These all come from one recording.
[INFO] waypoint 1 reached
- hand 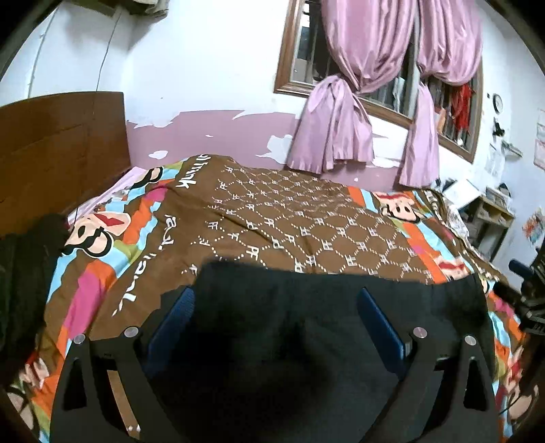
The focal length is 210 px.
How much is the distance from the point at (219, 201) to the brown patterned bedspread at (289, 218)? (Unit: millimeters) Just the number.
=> 247
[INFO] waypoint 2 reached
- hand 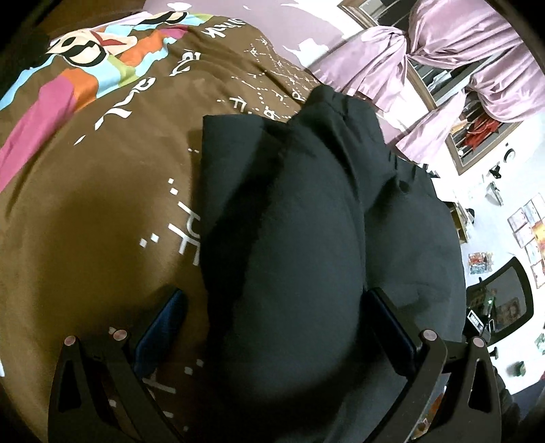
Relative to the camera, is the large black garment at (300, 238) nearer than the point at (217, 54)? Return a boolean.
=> true
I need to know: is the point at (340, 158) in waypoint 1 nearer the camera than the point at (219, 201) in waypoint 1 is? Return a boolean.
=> false
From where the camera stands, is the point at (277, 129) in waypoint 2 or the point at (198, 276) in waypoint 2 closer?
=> point at (198, 276) in waypoint 2
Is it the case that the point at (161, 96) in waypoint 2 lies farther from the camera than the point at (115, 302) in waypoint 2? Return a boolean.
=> true
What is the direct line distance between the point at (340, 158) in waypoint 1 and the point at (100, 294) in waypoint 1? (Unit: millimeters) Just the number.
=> 1155
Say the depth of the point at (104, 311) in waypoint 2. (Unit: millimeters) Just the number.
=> 77
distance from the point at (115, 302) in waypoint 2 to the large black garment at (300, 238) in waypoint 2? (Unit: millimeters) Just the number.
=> 103
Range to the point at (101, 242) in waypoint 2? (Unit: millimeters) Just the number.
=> 94
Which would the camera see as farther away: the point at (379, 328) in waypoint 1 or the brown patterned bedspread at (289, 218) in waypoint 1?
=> brown patterned bedspread at (289, 218) in waypoint 1
